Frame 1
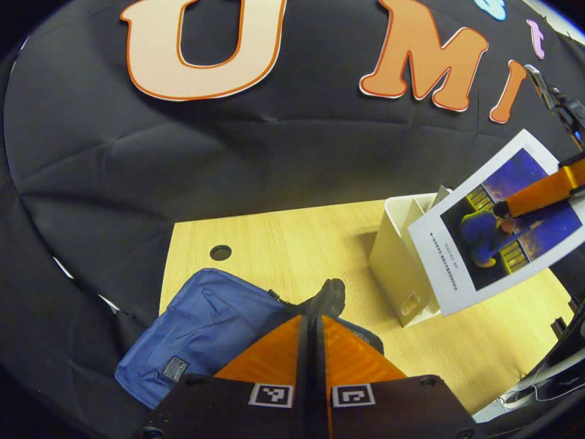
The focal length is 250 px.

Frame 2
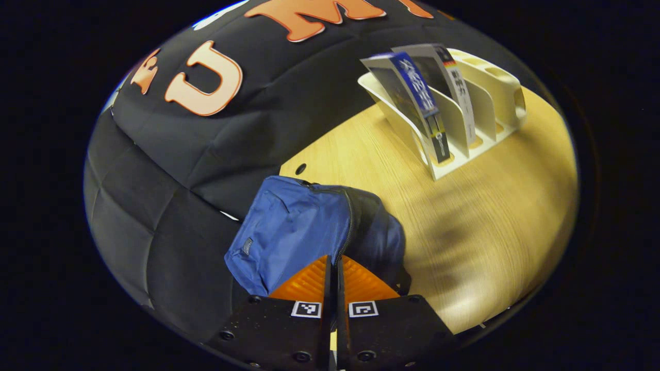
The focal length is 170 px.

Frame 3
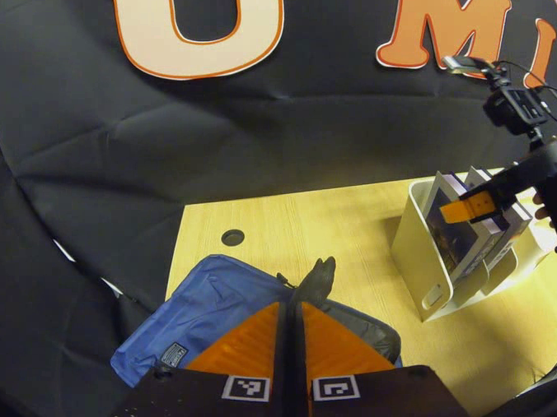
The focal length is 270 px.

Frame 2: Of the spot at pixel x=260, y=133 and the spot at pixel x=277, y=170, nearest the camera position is the spot at pixel x=260, y=133.
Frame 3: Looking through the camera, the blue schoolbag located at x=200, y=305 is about 36 cm away.
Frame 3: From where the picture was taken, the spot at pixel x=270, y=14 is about 29 cm away.
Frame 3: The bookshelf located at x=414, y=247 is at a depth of 42 cm.
